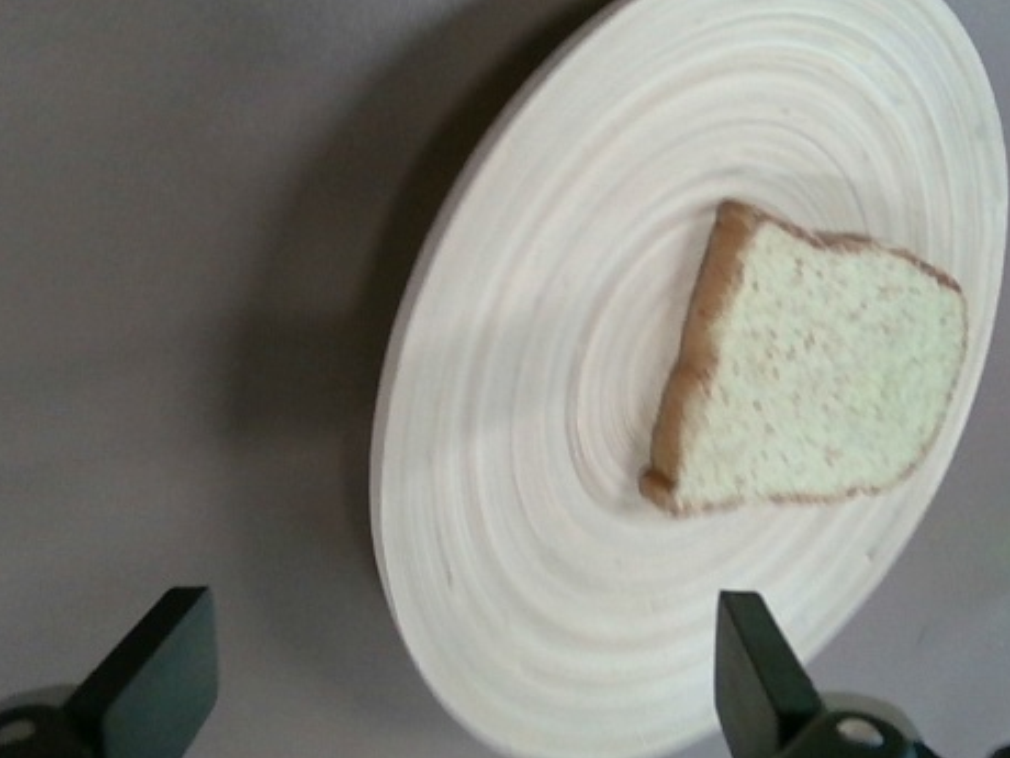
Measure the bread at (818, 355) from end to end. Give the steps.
Physical size ≈ 11.0 cm
Opposite edges: (776, 500), (854, 236)
Size in the image = sqrt((854 - 776)^2 + (500 - 236)^2) = 275 px
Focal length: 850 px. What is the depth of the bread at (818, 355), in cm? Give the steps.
Distance from the camera = focal length * physical size / size in the image = 850 * 11.0 / 275 = 34.0 cm
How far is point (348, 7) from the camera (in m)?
0.226
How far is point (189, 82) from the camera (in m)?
0.210
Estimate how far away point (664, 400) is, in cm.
32.3
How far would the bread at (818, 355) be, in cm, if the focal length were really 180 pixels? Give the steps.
Distance from the camera = focal length * physical size / size in the image = 180 * 11.0 / 275 = 7.2 cm
